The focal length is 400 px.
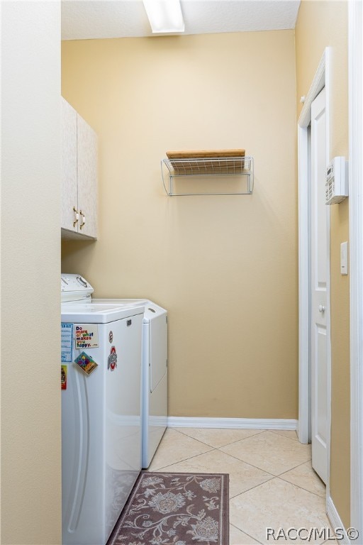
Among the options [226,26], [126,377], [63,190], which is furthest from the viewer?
[226,26]

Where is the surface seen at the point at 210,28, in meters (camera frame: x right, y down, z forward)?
(0.21, -1.75, 2.90)

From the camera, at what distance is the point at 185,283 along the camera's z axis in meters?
2.97

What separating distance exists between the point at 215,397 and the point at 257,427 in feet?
1.19

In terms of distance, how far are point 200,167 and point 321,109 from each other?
964 millimetres

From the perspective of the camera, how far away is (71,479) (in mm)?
1571

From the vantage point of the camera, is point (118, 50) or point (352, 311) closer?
point (352, 311)

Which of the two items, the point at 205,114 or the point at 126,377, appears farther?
the point at 205,114

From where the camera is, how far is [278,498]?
1929 millimetres

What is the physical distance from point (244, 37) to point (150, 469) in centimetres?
295

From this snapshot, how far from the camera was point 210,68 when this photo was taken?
297 cm

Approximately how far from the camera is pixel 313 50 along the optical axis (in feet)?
7.32

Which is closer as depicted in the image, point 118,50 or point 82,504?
point 82,504

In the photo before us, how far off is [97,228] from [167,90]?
3.74 feet

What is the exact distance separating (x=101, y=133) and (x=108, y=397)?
2.12 meters

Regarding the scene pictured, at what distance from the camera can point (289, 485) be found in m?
2.05

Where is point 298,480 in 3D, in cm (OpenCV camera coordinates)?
(61, 109, 212)

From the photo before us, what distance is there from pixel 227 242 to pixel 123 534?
75.3 inches

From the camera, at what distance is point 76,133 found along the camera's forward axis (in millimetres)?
2541

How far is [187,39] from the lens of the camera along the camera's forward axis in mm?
2982

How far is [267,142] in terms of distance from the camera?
293 centimetres

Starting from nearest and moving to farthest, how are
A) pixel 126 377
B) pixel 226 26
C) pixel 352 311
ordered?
pixel 352 311, pixel 126 377, pixel 226 26

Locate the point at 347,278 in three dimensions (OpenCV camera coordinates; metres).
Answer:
(0.62, 0.02, 1.52)
